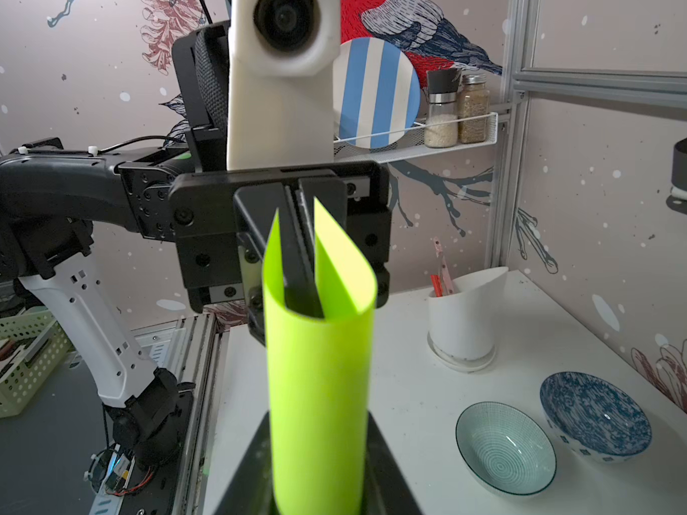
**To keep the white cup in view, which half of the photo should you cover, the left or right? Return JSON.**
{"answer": "left"}

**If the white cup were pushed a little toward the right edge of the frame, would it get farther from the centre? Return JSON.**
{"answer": "yes"}

